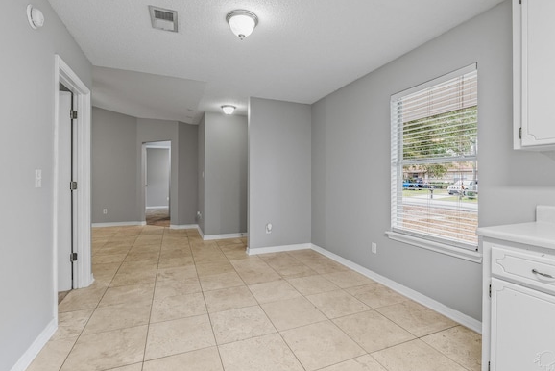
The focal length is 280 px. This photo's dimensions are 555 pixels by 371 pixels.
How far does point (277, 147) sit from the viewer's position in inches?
179

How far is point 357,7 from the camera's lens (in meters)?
2.07

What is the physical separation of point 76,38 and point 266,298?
120 inches

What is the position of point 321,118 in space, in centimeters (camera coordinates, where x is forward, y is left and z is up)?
(441, -70, 107)

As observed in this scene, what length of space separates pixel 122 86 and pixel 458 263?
4719mm

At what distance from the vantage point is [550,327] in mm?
1247

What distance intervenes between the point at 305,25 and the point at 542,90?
5.56 feet

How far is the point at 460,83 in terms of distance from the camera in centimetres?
230

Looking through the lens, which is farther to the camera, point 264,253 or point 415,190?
point 264,253

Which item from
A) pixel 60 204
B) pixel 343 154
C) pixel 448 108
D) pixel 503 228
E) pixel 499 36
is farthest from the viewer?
pixel 343 154

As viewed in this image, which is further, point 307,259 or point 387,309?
point 307,259

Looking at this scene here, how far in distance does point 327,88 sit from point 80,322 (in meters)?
3.76

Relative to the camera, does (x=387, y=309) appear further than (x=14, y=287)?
Yes

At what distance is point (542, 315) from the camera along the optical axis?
1.27 metres

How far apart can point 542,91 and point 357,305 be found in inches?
82.8

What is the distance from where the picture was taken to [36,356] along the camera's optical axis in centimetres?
188

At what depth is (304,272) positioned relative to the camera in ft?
11.7

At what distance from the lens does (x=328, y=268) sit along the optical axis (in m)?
3.70

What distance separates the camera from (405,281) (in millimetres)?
2836

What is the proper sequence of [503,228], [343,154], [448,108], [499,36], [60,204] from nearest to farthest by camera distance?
[503,228], [499,36], [448,108], [60,204], [343,154]

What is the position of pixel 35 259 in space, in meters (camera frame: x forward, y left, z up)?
(1.89, 1.61, -0.49)

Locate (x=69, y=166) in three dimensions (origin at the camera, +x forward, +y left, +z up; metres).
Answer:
(2.90, 2.14, 0.20)

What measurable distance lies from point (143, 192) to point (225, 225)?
8.80 feet
